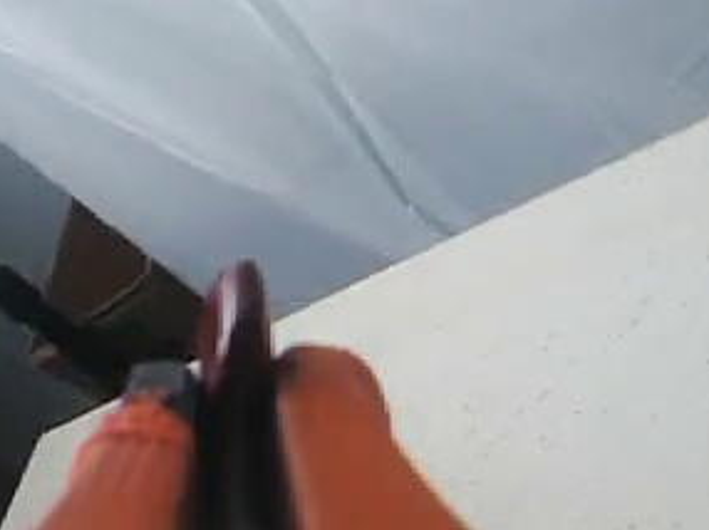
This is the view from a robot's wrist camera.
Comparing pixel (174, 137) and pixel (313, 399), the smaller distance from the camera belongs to pixel (313, 399).
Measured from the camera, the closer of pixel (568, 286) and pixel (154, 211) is pixel (568, 286).
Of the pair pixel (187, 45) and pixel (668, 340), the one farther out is pixel (187, 45).
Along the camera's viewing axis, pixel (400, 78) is 674 millimetres out.
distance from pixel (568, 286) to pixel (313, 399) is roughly 395 millimetres
